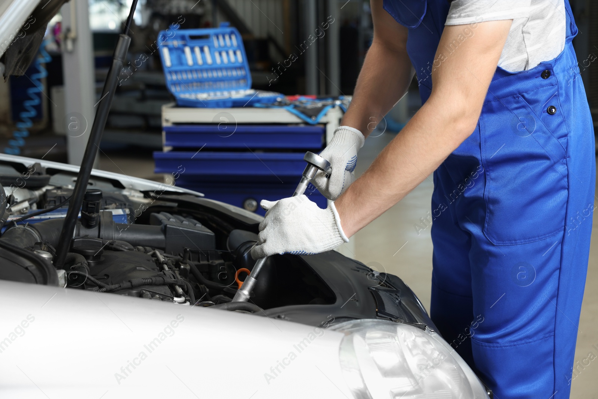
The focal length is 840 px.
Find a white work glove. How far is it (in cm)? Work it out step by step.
Position in the image: (298, 228)
Endpoints: (259, 231), (339, 225)
Apparent size = sqrt((339 - 259)^2 + (231 - 225)^2) = 80 px
Physical size: about 17.1 cm
Distance = focal length * physical size / apparent size = 840 * 17.1 / 80 = 179.6 cm
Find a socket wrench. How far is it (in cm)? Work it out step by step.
Position in the image: (299, 191)
Endpoints: (239, 301), (320, 156)
Apparent size = sqrt((320 - 239)^2 + (301 - 156)^2) = 166 px
Physical size: about 37.7 cm
Distance = focal length * physical size / apparent size = 840 * 37.7 / 166 = 190.8 cm
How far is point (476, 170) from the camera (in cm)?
185.4
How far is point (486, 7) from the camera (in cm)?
167.7
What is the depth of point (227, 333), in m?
1.547
